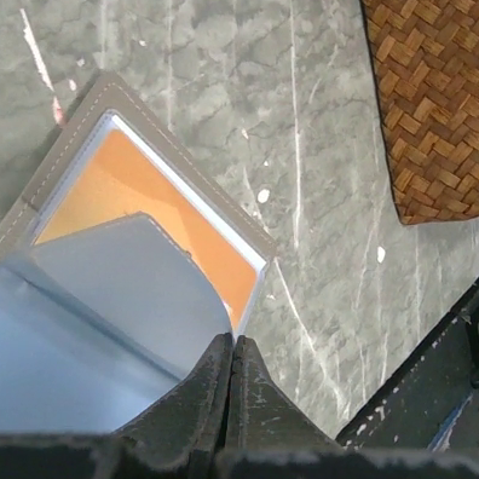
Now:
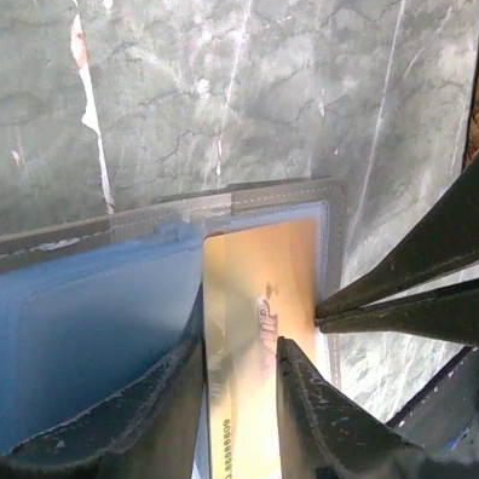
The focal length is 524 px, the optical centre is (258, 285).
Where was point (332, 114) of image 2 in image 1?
[254, 136]
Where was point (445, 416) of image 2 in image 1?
[442, 385]
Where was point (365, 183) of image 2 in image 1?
[298, 184]
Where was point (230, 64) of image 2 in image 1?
[165, 112]
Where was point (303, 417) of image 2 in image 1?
on the gripper
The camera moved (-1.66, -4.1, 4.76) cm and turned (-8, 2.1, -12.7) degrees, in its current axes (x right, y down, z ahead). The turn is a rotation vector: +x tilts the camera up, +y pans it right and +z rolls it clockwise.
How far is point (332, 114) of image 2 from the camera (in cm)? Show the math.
Match in image 1: (254, 136)
Lens distortion: small
Without the rotation = (254, 136) rotated by (8, -2.1, 12.7) degrees = (277, 55)
Parallax in y = 55 − 114 = -59 px
Pixels from centre = 55 − 285 = -230 px
Depth = (focal length × move down − pixels from centre × move ahead) ÷ parallax = (524 × (-4.1) − (-230) × 4.76) ÷ (-59) = (-2148.4 − (-1094.8)) ÷ (-59) = -1053.6 ÷ (-59) = 17.9 cm
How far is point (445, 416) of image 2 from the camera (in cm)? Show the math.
Match in image 1: (442, 385)
Lens distortion: small
Without the rotation = (442, 385) rotated by (8, -2.1, 12.7) degrees = (400, 345)
Parallax in y = 345 − 416 = -71 px
Pixels from centre = 345 − 285 = 60 px
Depth = (focal length × move down − pixels from centre × move ahead) ÷ parallax = (524 × (-4.1) − 60 × 4.76) ÷ (-71) = (-2148.4 − 285.6) ÷ (-71) = -2434 ÷ (-71) = 34.3 cm
